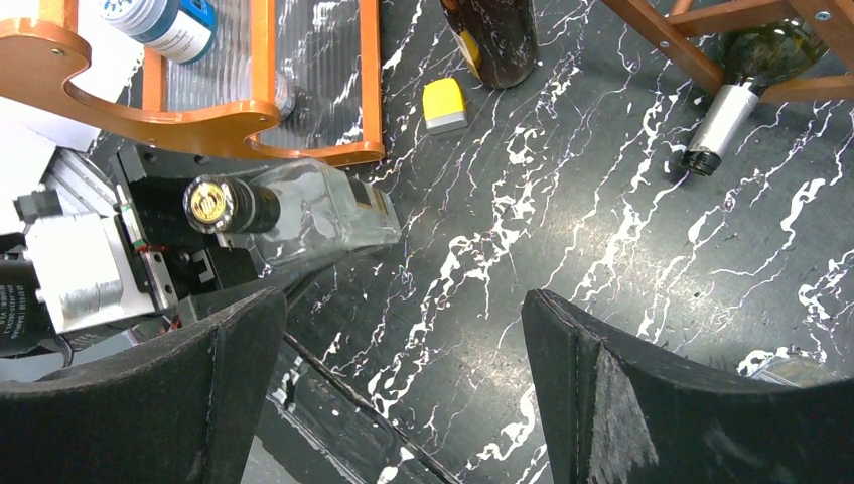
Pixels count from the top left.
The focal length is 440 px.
**Question:** Sweeping the black cap at (701, 161) farther from the small yellow block at (443, 101): fingers go on which side of the black cap at (701, 161), right or left, in the camera view?
(A) left
(B) right
**Answer:** (A)

**Question:** In a coordinate system for this image where y increases upward, would the wine bottle at (493, 30) get a lower y value than the black cap at (701, 161)?
(A) yes
(B) no
**Answer:** (B)

**Question:** Would the centre of the photo get closer to the wooden wine rack at (45, 54) if the wooden wine rack at (45, 54) were nudged slightly rightward?
(A) no
(B) yes
**Answer:** (B)

**Question:** To back off from the black cap at (701, 161), should the gripper head left or right in the camera's view?
(A) right
(B) left
**Answer:** (B)

**Question:** Ranking the objects by how close they appear to the image's bottom edge, closest first, does the black cap at (701, 161) rank above the wine bottle at (493, 30)?
(A) no
(B) yes
**Answer:** (B)

